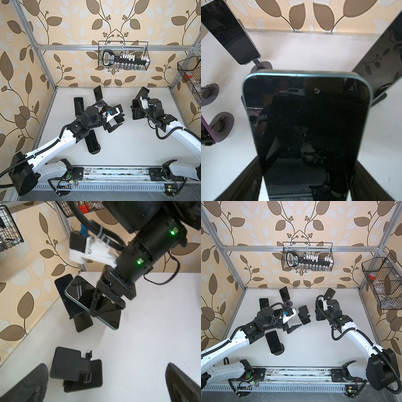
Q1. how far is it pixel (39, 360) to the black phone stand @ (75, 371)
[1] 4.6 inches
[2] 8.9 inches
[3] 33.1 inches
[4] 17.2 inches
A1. 2

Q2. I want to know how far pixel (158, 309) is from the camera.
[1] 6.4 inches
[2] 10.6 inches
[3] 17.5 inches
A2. 3

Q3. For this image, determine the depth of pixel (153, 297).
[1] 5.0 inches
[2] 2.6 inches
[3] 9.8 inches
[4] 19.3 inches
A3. 4

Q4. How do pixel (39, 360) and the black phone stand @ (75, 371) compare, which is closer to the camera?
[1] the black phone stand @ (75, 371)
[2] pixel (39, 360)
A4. 1

